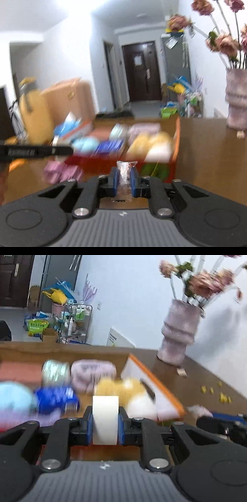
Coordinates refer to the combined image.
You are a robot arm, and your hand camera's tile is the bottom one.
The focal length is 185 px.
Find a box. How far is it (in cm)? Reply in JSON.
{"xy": [142, 376], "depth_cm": 40.3}
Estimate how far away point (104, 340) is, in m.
1.765
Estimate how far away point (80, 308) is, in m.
1.925
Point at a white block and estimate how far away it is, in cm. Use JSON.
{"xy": [105, 417], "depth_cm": 12.9}
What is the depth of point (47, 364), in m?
0.353
